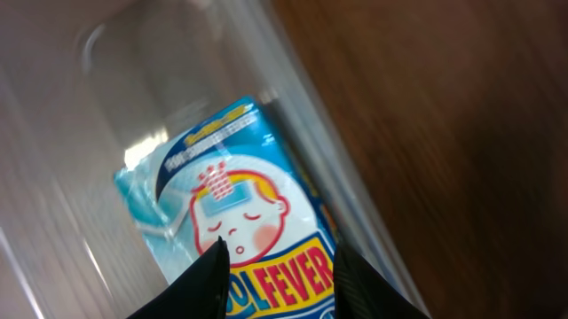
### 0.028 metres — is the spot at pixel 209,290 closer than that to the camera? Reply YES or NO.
NO.

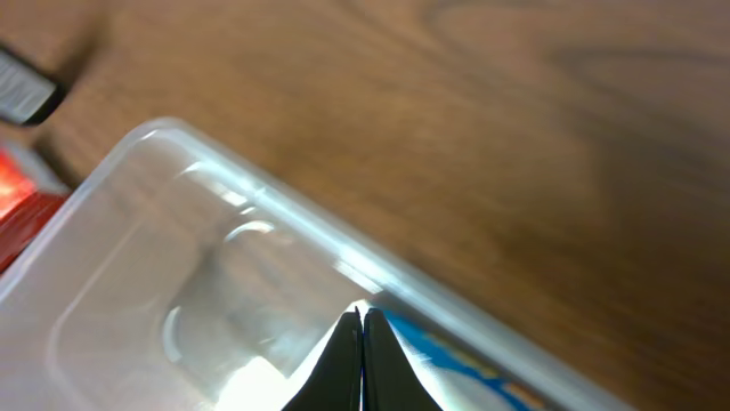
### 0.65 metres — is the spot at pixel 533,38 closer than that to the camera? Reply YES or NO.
YES.

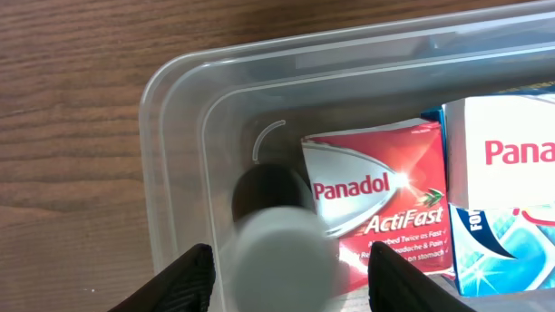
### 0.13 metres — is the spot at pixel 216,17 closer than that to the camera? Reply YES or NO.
NO.

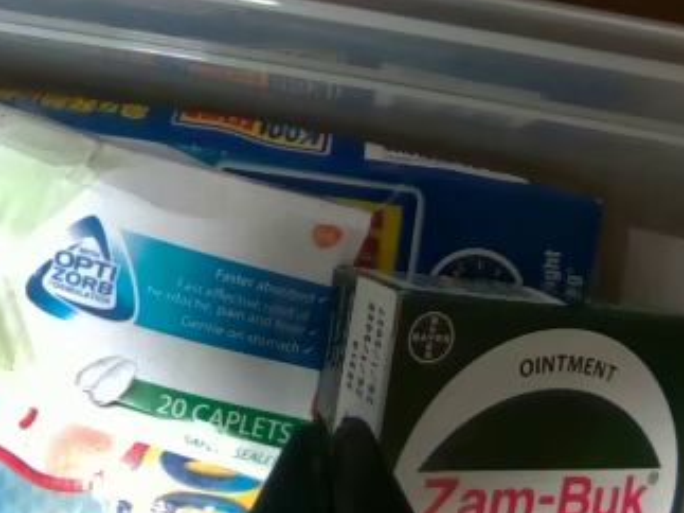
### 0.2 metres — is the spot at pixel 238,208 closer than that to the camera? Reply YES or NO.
YES.

